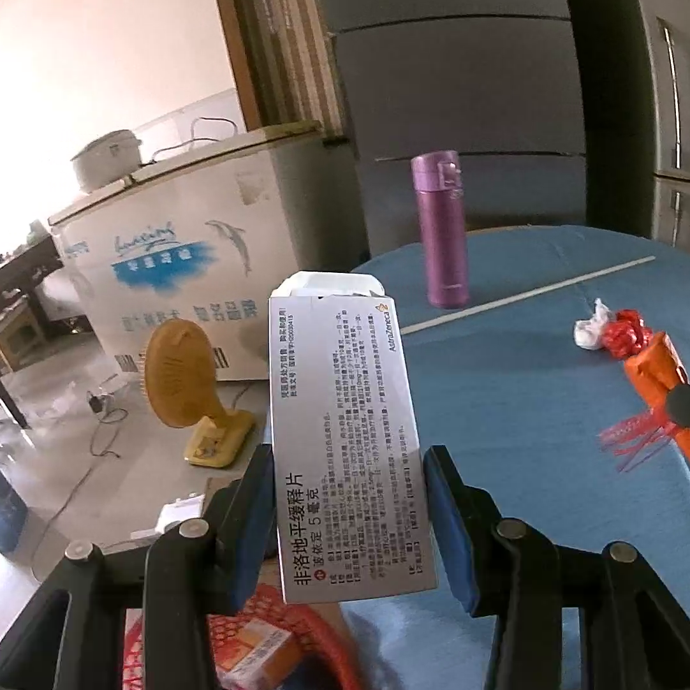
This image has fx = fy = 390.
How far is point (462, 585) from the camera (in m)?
0.070
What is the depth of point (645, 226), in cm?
82.5
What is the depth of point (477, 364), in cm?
44.6
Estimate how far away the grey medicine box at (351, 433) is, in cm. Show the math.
Real size ≈ 4.4 cm
Edges: (270, 443), (416, 426)
Size in pixels = √((416 - 270)² + (443 - 426)²) = 147 px
Distance = focal length × real size / size in pixels = 390 × 4.4 / 147 = 11.7 cm
